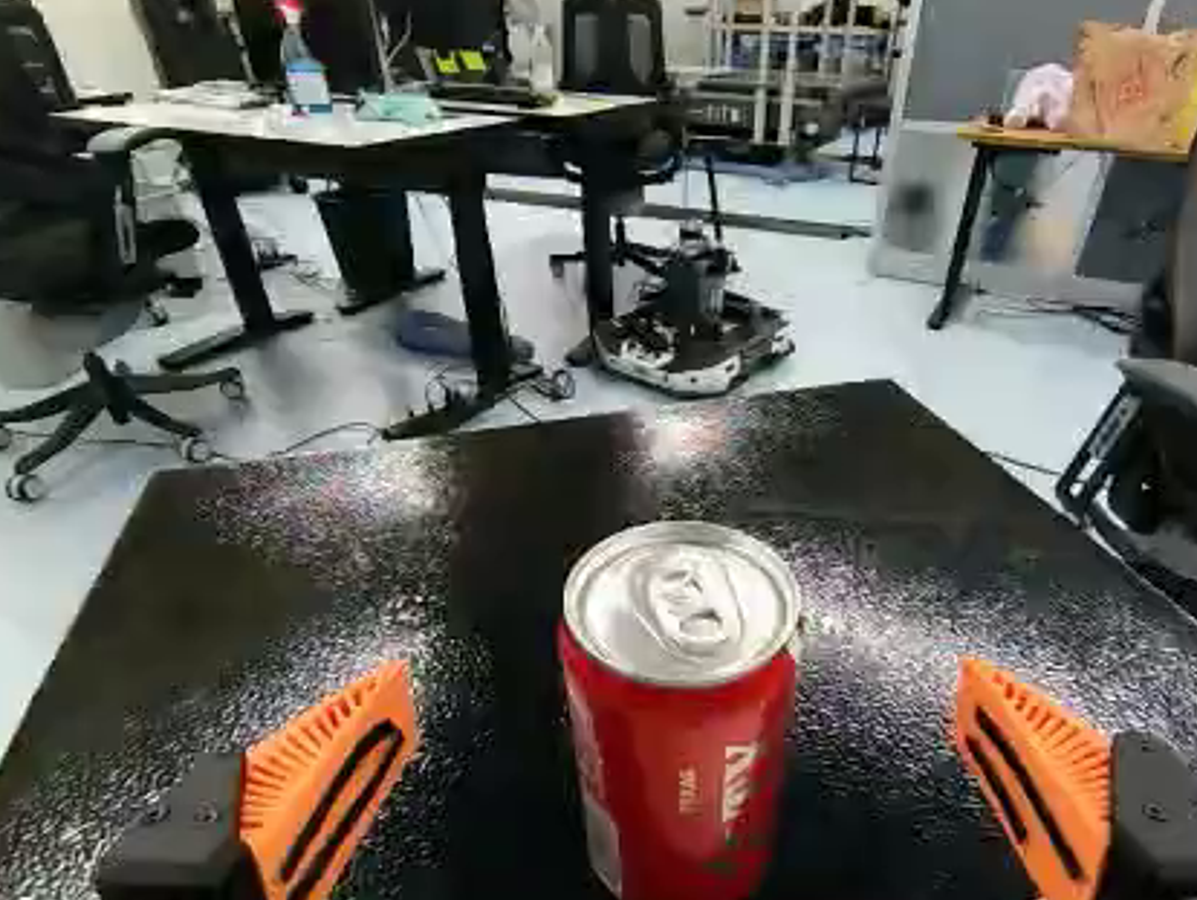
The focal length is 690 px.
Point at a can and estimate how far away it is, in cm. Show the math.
Location: (678, 629)
Opposite edges: (571, 720), (787, 720)
Apparent span = 787 - 571 = 216 px
Actual span ≈ 5.1 cm
Distance from the camera = focal length * actual span / apparent span = 690 * 5.1 / 216 = 16.3 cm
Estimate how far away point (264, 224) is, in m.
3.921
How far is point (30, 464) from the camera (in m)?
1.697
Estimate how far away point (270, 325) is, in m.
2.612
